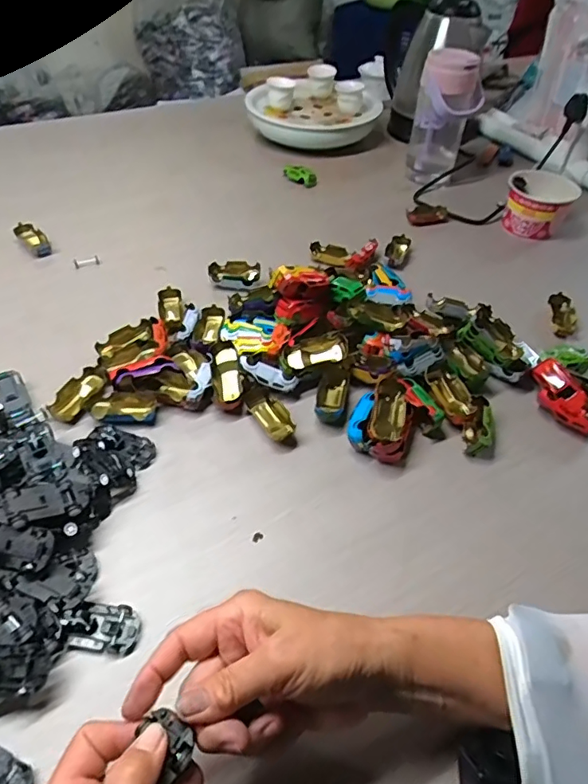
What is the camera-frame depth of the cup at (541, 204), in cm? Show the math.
Opposite edges: (507, 194), (581, 194)
Real size parallel to the image plane ≈ 10.5 cm
Size in the image = 581 - 507 = 74 px
Focal length ≈ 520 px
Distance = focal length * real size / size in the image = 520 * 10.5 / 74 = 73.8 cm
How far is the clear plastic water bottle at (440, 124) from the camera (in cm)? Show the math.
Opposite edges: (448, 48), (422, 184)
Real size parallel to the image plane ≈ 21.6 cm
Size in the image = sqrt((448 - 422)^2 + (184 - 48)^2) = 138 px
Distance = focal length * real size / size in the image = 520 * 21.6 / 138 = 81.4 cm
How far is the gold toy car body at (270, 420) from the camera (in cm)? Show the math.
Opposite edges: (250, 390), (295, 445)
Real size parallel to the image plane ≈ 7.0 cm
Size in the image = sqrt((295 - 250)^2 + (445 - 390)^2) = 71 px
Distance = focal length * real size / size in the image = 520 * 7.0 / 71 = 51.3 cm
